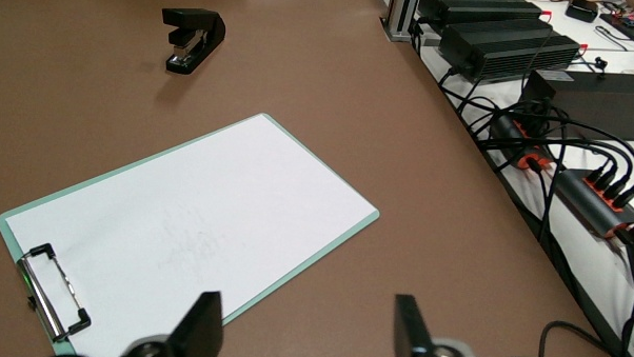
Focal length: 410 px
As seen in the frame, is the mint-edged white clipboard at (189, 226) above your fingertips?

Yes.

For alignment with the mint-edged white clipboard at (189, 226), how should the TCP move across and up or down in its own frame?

0.13 metres to the left / 0.03 metres down.

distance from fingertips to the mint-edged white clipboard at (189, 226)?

0.28 metres.

